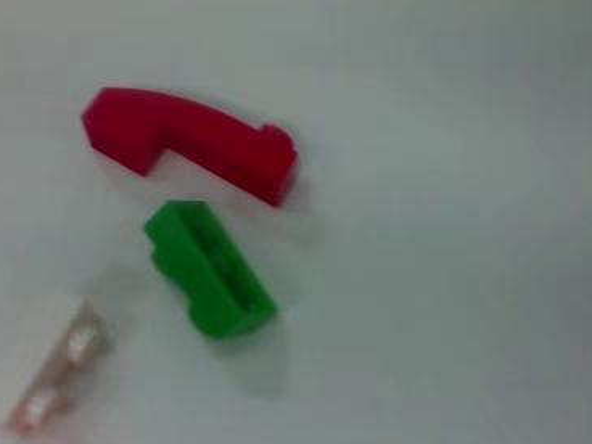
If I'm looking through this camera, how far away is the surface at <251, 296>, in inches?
8.5 in
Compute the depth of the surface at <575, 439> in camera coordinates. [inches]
8.4 in
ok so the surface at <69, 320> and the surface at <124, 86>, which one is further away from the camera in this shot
the surface at <124, 86>
